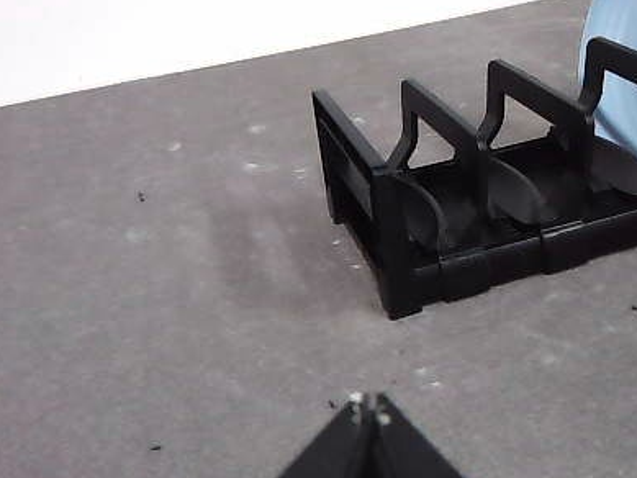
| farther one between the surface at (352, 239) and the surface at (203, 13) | the surface at (203, 13) |
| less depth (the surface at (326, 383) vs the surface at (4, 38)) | the surface at (326, 383) |
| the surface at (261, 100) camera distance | 664 mm |
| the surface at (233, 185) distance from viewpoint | 520 mm |
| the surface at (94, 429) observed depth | 320 mm |
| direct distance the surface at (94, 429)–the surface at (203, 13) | 539 mm |
